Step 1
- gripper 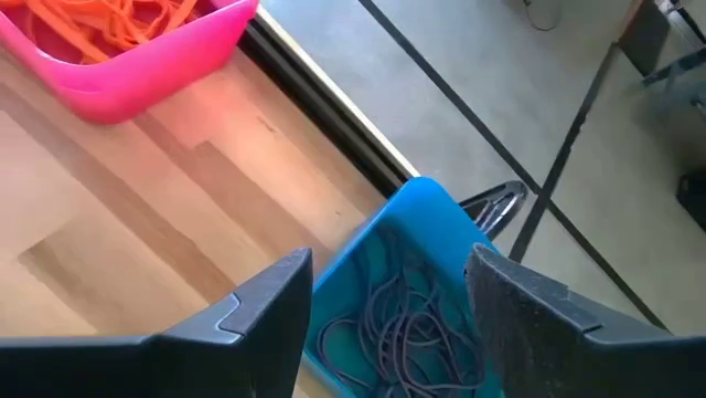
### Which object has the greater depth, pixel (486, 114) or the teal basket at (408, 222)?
Comparing pixel (486, 114) with the teal basket at (408, 222), the object at greater depth is pixel (486, 114).

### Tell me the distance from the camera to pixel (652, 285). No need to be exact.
In this image, the depth of pixel (652, 285) is roughly 2.02 m.

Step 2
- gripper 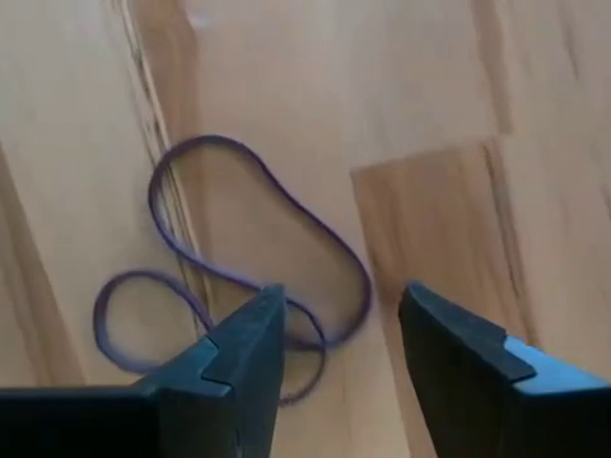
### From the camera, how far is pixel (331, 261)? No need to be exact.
Looking through the camera, pixel (331, 261) is about 0.11 m away.

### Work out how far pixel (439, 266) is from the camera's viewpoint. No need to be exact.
Pixel (439, 266) appears at a camera distance of 0.11 m.

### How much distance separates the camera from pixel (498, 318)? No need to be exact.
Pixel (498, 318) has a depth from the camera of 0.11 m.

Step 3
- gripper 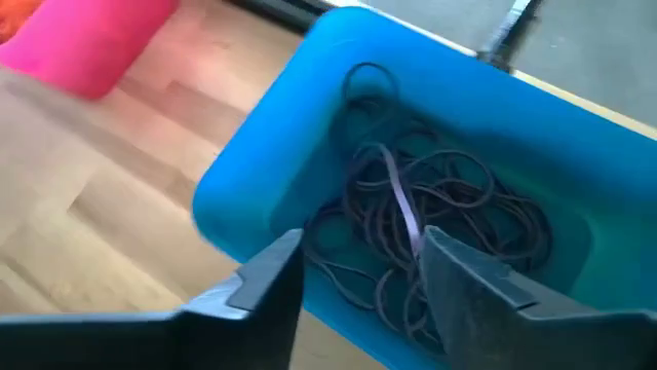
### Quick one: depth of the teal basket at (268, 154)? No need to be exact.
The teal basket at (268, 154) appears at a camera distance of 0.17 m.

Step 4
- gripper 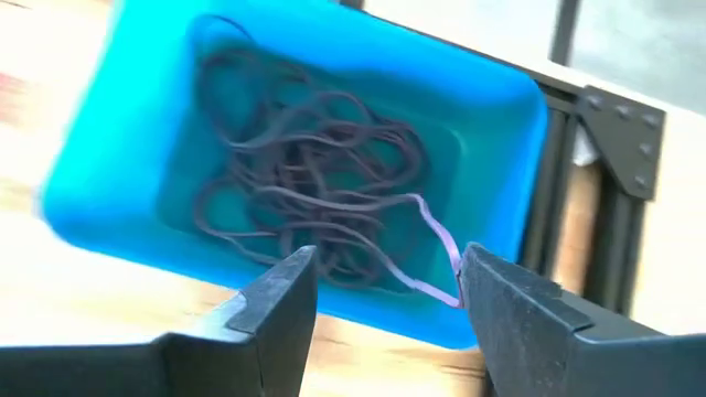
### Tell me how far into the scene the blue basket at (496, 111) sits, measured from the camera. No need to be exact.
In camera coordinates, the blue basket at (496, 111) has a depth of 0.19 m.

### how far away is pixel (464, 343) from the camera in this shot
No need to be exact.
The depth at pixel (464, 343) is 0.15 m.

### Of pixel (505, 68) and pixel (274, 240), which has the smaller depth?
Between pixel (505, 68) and pixel (274, 240), the one more in the foreground is pixel (505, 68).

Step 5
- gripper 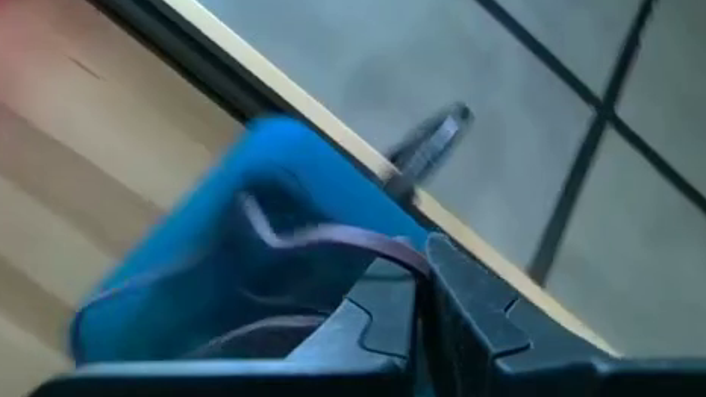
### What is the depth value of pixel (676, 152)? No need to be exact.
Looking through the camera, pixel (676, 152) is about 1.86 m away.

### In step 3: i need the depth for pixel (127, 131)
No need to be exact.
Pixel (127, 131) is at a depth of 0.23 m.

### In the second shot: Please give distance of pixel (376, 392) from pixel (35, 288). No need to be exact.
The distance separating pixel (376, 392) and pixel (35, 288) is roughly 0.10 m.

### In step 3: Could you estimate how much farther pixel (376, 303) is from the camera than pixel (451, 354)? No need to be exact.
The depth offset of pixel (376, 303) relative to pixel (451, 354) is 0.09 m.

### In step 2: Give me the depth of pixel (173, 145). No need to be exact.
Relative to the camera, pixel (173, 145) sits at a depth of 0.11 m.

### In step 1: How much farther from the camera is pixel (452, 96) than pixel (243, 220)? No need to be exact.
The additional distance from the camera to pixel (452, 96), beyond pixel (243, 220), is 1.51 m.

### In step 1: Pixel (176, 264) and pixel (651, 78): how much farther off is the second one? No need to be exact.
The range offset of pixel (651, 78) beyond pixel (176, 264) is 2.70 m.

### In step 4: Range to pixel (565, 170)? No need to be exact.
Measured from the camera, pixel (565, 170) is 0.22 m away.

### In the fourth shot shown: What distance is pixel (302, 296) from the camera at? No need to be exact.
The depth at pixel (302, 296) is 0.08 m.

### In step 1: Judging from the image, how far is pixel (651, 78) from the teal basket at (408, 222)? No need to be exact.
The distance of pixel (651, 78) from the teal basket at (408, 222) is about 3.68 m.

